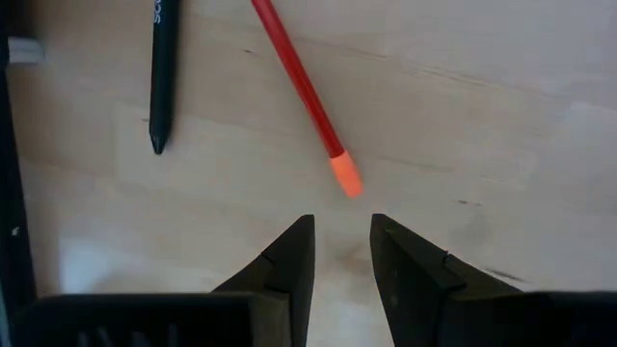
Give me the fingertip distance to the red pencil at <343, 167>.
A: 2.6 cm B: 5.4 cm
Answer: B: 5.4 cm
